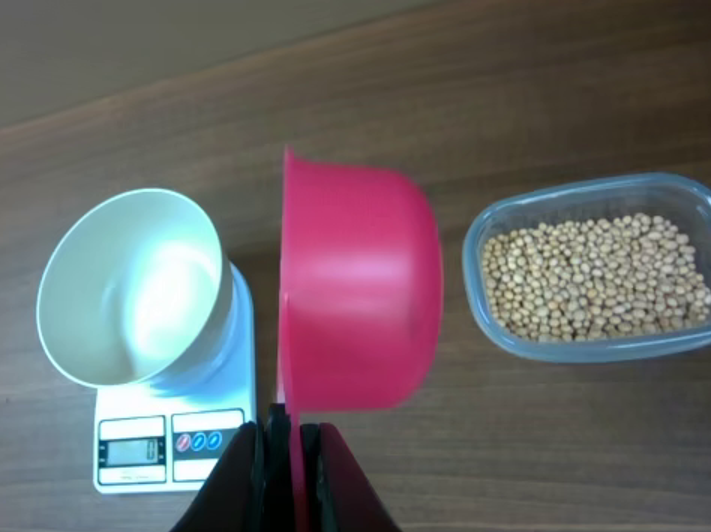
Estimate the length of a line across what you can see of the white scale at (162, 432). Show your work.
True size ≈ 18.7 cm
Opposite edges: (97, 488), (253, 341)
Size in pixels = √((253 - 97)² + (488 - 341)²) = 214 px
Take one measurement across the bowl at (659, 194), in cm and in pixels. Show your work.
True size ≈ 12.1 cm
Opposite edges: (596, 181), (624, 358)
Size in pixels = √((624 - 596)² + (358 - 181)²) = 179 px
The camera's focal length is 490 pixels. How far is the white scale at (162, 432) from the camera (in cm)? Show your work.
Distance = focal length · true size / size in pixels = 490 · 18.7 / 214 = 42.8 cm
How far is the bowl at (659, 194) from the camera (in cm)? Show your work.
Distance = focal length · true size / size in pixels = 490 · 12.1 / 179 = 33.1 cm
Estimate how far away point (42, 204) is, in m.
0.594
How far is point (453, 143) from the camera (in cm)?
45.9
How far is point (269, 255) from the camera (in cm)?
47.3
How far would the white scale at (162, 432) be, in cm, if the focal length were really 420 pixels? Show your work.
Distance = focal length · true size / size in pixels = 420 · 18.7 / 214 = 36.7 cm
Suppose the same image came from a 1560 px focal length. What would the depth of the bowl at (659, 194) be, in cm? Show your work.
Distance = focal length · true size / size in pixels = 1560 · 12.1 / 179 = 105.5 cm
